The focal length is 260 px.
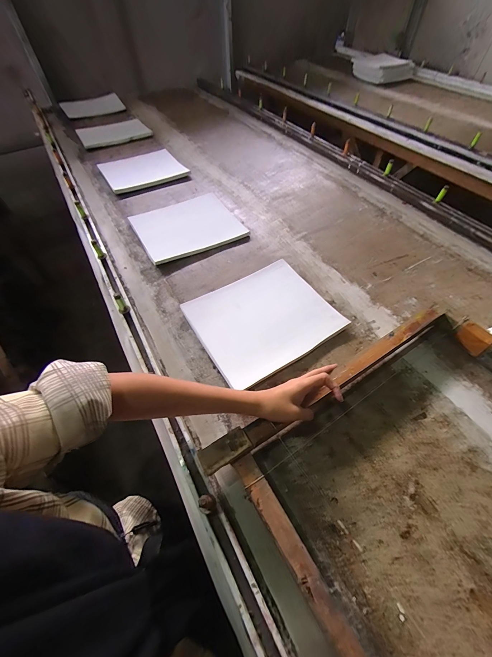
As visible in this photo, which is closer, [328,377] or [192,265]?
[328,377]

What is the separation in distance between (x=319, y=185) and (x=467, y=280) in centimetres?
54.5

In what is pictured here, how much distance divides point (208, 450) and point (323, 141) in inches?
47.43

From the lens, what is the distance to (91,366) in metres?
0.308

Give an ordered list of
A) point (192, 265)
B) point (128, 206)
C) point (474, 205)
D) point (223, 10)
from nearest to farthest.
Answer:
point (192, 265), point (128, 206), point (474, 205), point (223, 10)

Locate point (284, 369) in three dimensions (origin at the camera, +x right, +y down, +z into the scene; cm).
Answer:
(7.2, 7.6, 49.1)

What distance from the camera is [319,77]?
1.406 metres

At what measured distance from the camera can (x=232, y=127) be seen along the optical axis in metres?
1.229

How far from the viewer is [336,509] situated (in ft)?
1.218

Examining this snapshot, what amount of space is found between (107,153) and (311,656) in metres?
1.452

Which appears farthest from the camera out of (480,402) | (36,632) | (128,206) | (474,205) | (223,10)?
(223,10)

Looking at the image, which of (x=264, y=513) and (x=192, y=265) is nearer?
(x=264, y=513)

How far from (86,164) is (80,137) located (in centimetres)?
31.4

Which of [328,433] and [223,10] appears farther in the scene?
[223,10]

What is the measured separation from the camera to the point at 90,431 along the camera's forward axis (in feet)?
0.904

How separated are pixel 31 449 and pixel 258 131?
1.394m

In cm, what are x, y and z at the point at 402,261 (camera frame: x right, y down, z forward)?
(40.1, -17.2, 67.5)

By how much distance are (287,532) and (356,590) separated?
116 mm

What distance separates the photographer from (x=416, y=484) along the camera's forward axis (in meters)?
0.387

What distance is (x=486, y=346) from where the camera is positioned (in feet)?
1.551

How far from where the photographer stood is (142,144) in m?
1.113

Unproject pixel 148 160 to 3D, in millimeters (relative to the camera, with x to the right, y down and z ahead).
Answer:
(-373, -643, 1011)

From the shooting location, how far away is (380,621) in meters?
0.308
